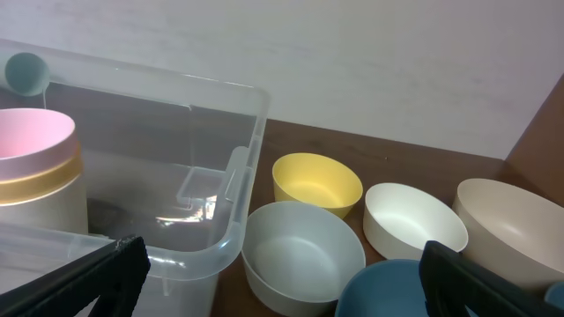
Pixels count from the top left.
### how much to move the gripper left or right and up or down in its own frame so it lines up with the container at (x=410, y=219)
right by 175 millimetres and down by 165 millimetres

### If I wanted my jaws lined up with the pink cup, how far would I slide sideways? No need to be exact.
left by 187 millimetres

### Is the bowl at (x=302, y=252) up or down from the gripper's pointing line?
down

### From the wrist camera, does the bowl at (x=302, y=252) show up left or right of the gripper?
right

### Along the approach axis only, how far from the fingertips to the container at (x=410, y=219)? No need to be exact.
244 millimetres

